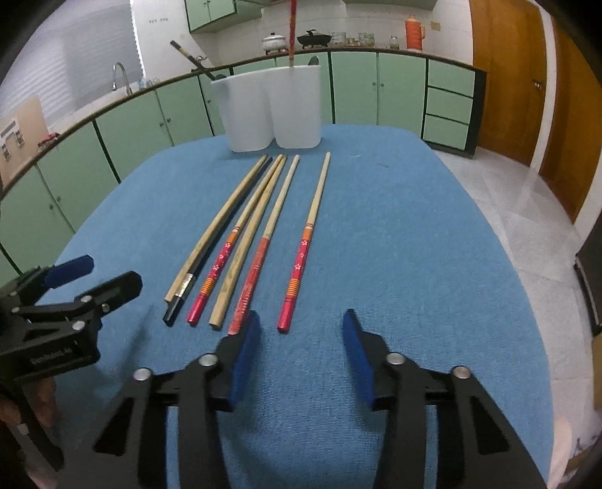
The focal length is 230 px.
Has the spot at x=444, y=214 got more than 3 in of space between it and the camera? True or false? true
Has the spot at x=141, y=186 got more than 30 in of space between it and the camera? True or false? false
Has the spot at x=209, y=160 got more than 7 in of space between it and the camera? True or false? true
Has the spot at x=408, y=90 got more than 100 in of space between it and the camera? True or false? false
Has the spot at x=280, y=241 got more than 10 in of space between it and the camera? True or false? false
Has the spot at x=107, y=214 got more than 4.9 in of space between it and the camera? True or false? true
